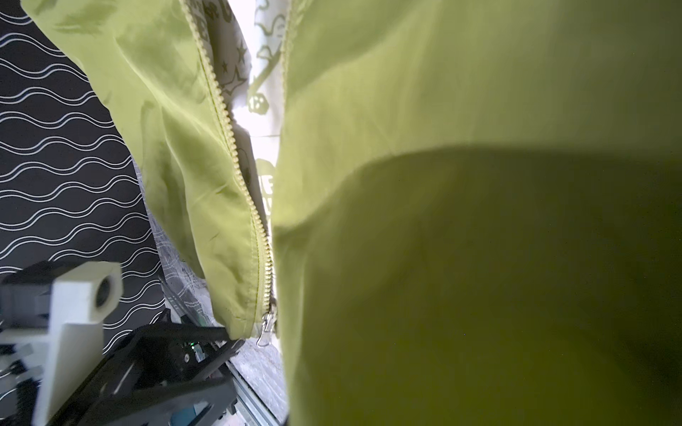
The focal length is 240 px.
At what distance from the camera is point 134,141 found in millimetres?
259

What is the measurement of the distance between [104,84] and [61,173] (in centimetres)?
37.6

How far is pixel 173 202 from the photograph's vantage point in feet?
0.799

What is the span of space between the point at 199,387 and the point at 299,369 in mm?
127

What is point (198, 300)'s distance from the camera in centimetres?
37.1

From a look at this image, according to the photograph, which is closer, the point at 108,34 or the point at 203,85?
the point at 203,85

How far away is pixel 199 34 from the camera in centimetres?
11.6

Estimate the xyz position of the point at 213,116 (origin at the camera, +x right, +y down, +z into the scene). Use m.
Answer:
(-0.067, -0.049, 0.139)

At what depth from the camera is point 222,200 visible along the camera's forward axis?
175 mm

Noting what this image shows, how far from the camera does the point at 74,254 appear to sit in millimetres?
486

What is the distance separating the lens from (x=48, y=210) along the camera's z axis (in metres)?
0.456

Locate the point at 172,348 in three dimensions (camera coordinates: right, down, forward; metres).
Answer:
(-0.130, 0.110, 0.198)

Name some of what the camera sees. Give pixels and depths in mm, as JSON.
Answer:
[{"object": "slider", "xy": [266, 324], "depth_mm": 186}]

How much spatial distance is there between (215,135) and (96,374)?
7.01 inches

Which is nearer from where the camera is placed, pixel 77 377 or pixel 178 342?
pixel 77 377

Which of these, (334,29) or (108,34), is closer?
(334,29)

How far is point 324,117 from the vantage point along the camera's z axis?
3.65 inches

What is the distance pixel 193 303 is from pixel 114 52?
0.340 meters
